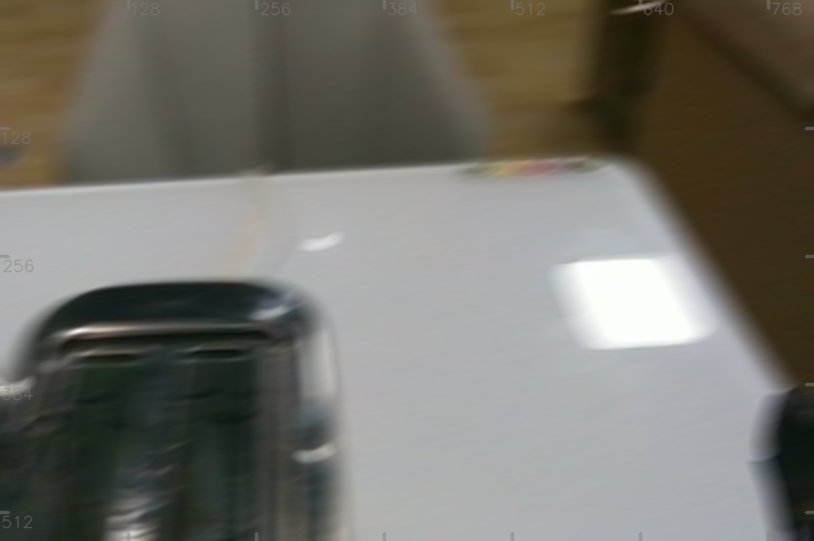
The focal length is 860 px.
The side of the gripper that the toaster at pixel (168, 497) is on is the left.
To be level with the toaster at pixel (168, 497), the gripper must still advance 17.7 cm.
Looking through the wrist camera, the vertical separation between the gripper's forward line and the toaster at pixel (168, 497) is 20.6 cm down.
